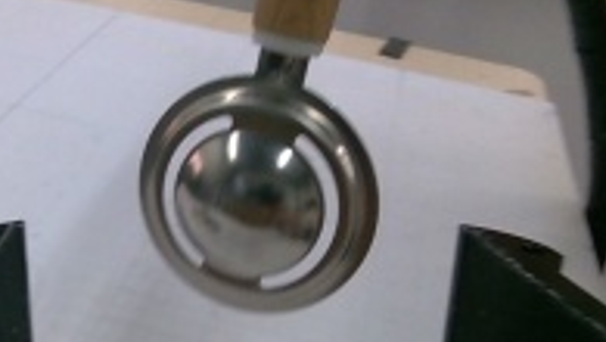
### Judging by depth only, is the spot at (x=390, y=157) nearer to the viewer than the spot at (x=445, y=26)?
Yes.

### Straight-line distance, the spot at (x=445, y=26) to the spot at (x=57, y=225), in mm?
Approximately 2535 millimetres.

### What margin of depth does the spot at (x=511, y=38) have over the spot at (x=107, y=296), in mm?
Approximately 2424 millimetres.

### The spot at (x=57, y=225) is how far from the camera, in mm?
Approximately 348 millimetres.

